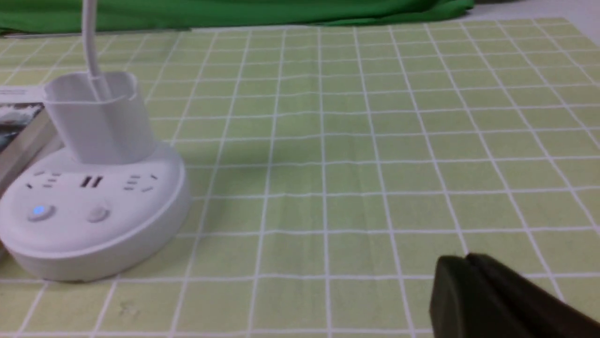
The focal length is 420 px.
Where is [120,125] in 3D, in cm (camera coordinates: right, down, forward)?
(-13.9, -3.8, 31.7)

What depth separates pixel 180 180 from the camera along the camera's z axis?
323 millimetres

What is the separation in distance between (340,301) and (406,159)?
15.6 cm

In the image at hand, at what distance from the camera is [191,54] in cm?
55.0

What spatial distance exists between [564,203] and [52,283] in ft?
1.222

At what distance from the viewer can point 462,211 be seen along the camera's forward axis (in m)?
0.323

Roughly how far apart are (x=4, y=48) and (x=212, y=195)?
1.488 feet

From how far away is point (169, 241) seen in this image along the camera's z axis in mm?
312

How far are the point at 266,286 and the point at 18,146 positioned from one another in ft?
0.824

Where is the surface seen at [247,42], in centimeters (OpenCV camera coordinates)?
(-8.2, -17.9, 57.0)

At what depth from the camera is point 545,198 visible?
0.330 m

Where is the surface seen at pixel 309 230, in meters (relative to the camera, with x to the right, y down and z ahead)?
(0.000, 0.040, 0.314)

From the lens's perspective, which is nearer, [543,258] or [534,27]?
[543,258]

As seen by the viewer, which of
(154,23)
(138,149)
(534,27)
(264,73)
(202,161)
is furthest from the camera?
(154,23)

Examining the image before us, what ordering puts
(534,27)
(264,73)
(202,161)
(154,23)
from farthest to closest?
(154,23)
(534,27)
(264,73)
(202,161)

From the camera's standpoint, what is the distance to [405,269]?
0.284 m

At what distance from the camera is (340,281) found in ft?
0.917

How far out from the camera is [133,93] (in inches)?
12.63

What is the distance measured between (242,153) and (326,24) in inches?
11.85

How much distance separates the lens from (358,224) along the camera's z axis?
31.7cm

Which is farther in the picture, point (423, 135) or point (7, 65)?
point (7, 65)

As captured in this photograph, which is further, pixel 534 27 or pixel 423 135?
pixel 534 27

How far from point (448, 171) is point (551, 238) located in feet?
0.301
